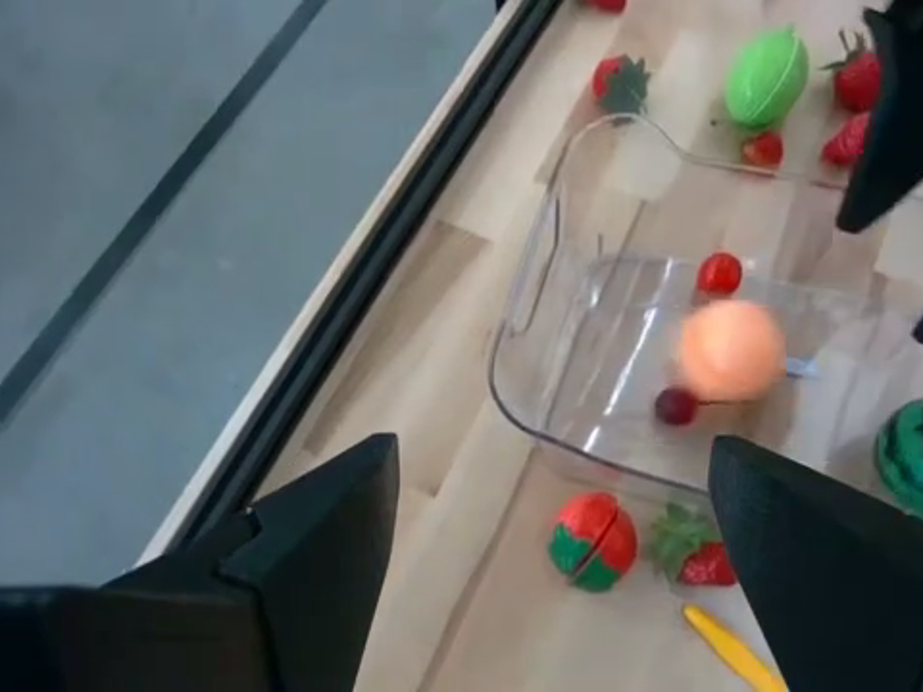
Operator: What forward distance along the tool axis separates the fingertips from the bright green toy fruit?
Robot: 329 mm.
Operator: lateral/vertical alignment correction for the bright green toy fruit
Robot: Right by 157 mm, up by 88 mm.
